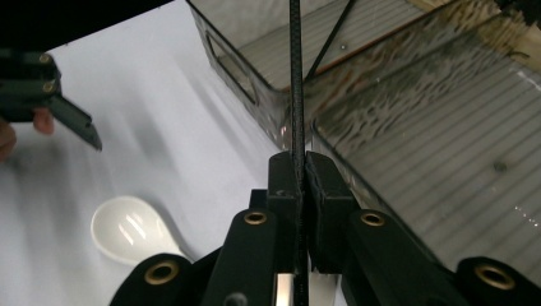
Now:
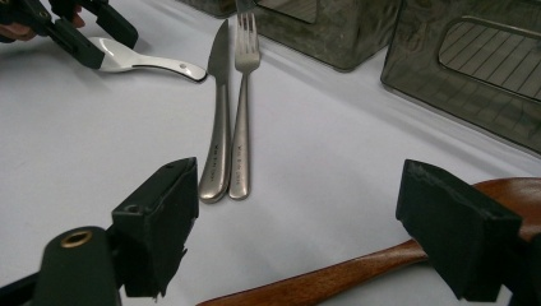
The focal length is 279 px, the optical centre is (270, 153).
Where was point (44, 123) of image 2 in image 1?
out of view
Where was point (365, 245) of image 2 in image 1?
out of view
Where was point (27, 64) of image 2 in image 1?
[44, 193]
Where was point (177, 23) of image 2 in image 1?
[227, 146]
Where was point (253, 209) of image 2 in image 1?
out of view
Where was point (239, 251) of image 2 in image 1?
out of view
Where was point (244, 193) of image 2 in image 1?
out of view
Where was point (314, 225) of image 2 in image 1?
out of view
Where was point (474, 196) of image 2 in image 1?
on the gripper
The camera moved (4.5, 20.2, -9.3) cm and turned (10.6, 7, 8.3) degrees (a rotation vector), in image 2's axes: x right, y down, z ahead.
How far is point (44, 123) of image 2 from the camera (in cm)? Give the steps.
In image 1: out of view, so can't triangulate
Depth ≈ 22.5 cm
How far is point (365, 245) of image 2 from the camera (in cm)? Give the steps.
In image 1: out of view, so can't triangulate
Depth ≈ 13.4 cm
